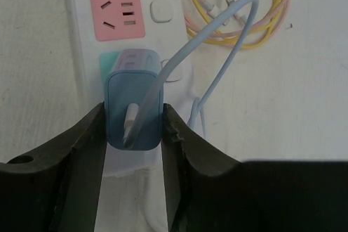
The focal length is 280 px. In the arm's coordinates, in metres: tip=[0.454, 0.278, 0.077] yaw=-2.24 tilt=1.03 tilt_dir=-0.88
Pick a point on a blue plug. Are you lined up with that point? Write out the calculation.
Blue plug: pixel (133, 100)
Where the gripper would land if lowered vertically: (134, 110)
Offset right in the image ≈ -0.005 m
Offset up in the image ≈ 0.005 m
Image right, in the arm's axes = (cos(yaw), sin(yaw)) = (cos(-2.24), sin(-2.24)) = (-0.620, -0.784)
Image up, in the arm's axes = (-sin(yaw), cos(yaw)) = (0.784, -0.620)
Move = offset right × image right + offset up × image up = -0.005 × (-0.620, -0.784) + 0.005 × (0.784, -0.620) = (0.007, 0.001) m
New position = tip + move = (0.454, 0.278) + (0.007, 0.001) = (0.461, 0.279) m
Distance to move = √(0.007² + 0.001²) = 0.007 m
Lined up (within 0.02 m)? 0.007 < 0.02, so yes
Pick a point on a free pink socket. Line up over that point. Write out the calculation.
Free pink socket: pixel (119, 13)
Where the gripper would land if lowered vertically: (134, 110)
Offset right in the image ≈ -0.004 m
Offset up in the image ≈ 0.061 m
Image right, in the arm's axes = (cos(yaw), sin(yaw)) = (cos(-2.24), sin(-2.24)) = (-0.620, -0.784)
Image up, in the arm's axes = (-sin(yaw), cos(yaw)) = (0.784, -0.620)
Move = offset right × image right + offset up × image up = -0.004 × (-0.620, -0.784) + 0.061 × (0.784, -0.620) = (0.050, -0.035) m
New position = tip + move = (0.454, 0.278) + (0.050, -0.035) = (0.504, 0.243) m
Distance to move = √(0.050² + (-0.035)²) = 0.061 m
Lined up before the move (within 0.02 m)? 0.061 ≥ 0.02, so no
